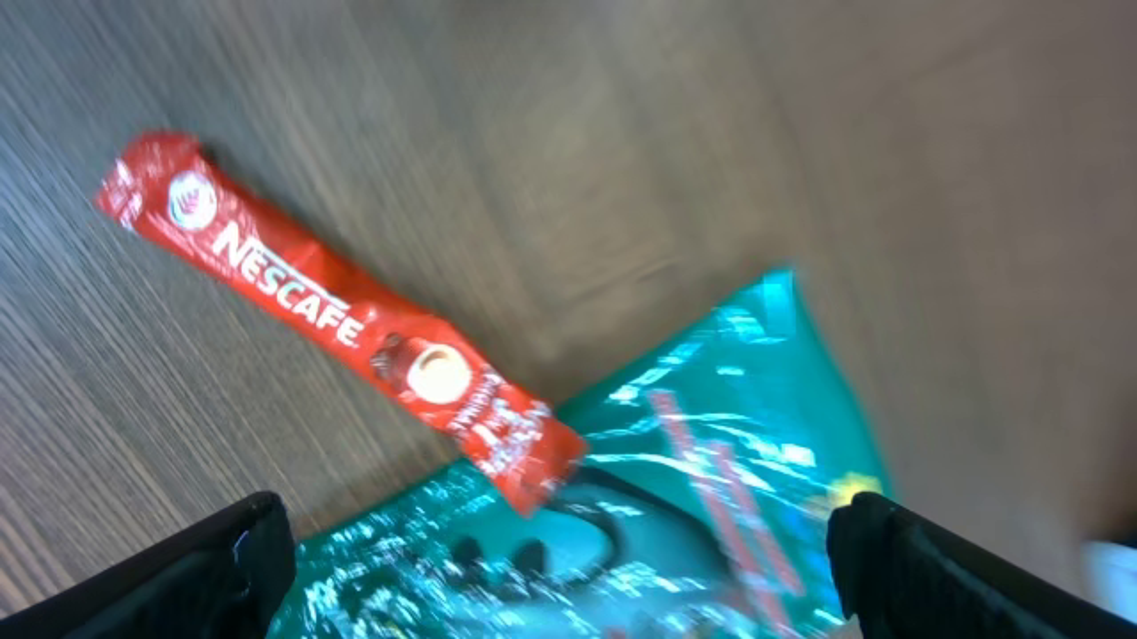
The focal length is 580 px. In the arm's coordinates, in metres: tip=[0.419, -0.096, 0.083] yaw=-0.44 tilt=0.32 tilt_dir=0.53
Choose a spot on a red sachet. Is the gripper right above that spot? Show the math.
Red sachet: pixel (171, 197)
Spot straight below the gripper: (519, 385)
Gap right in the picture ≈ -0.094 m
Gap up in the picture ≈ 0.054 m
Picture right, in the arm's axes = (cos(yaw), sin(yaw)) = (cos(-0.44), sin(-0.44)) = (0.905, -0.426)
Picture up, in the arm's axes = (-sin(yaw), cos(yaw)) = (0.426, 0.905)
Move = gap right × picture right + gap up × picture up = -0.094 × (0.905, -0.426) + 0.054 × (0.426, 0.905) = (-0.062, 0.089) m
New position = tip + move = (0.419, -0.096) + (-0.062, 0.089) = (0.357, -0.007) m
Length of the move = √((-0.062)² + 0.089²) = 0.108 m
Lined up (within 0.02 m)? 0.108 ≥ 0.02, so no
